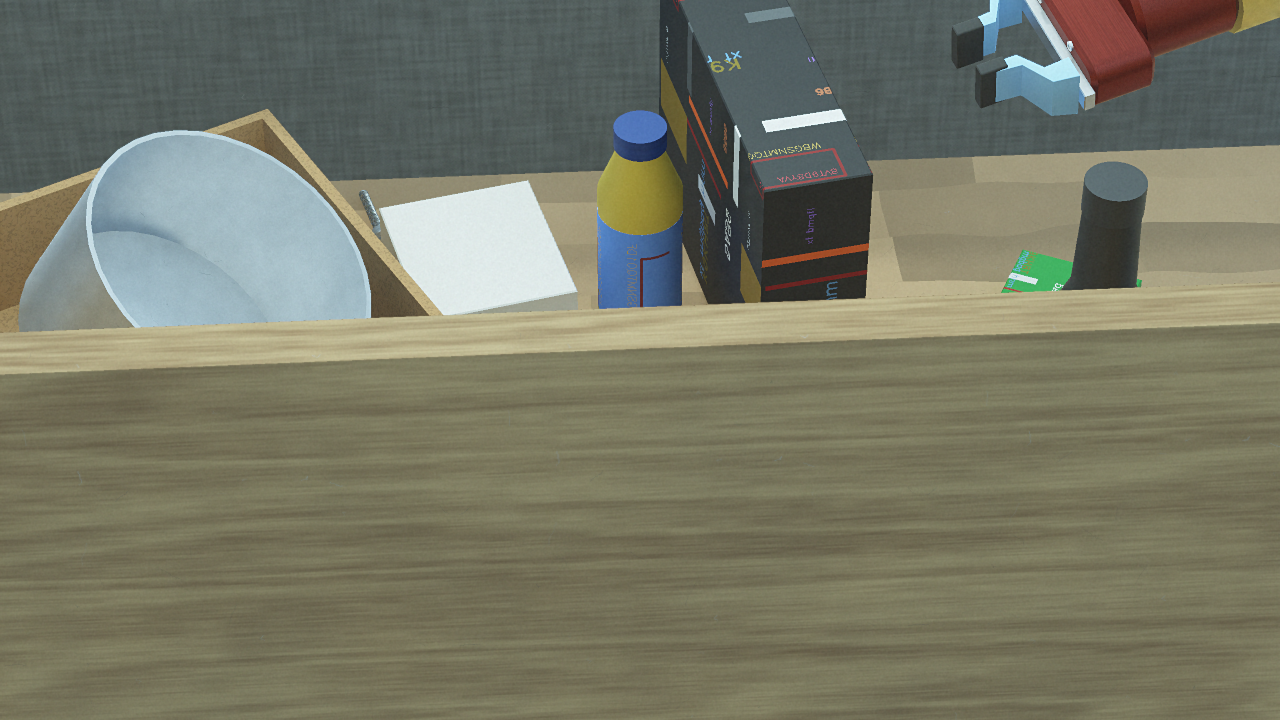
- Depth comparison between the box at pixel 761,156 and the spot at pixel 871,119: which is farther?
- The spot at pixel 871,119 lies farther out.
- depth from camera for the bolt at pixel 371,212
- I'd estimate 1.99 m.
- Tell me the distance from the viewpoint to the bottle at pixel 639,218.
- 1.84 m.
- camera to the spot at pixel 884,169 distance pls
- 2.03 m or so.
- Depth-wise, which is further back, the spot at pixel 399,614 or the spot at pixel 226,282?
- Looks like the spot at pixel 226,282.
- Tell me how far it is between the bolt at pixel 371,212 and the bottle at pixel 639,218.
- I'd say 0.22 m.
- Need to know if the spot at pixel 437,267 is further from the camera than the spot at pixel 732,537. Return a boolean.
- True
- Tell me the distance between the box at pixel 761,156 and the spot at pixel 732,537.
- approx 0.69 m
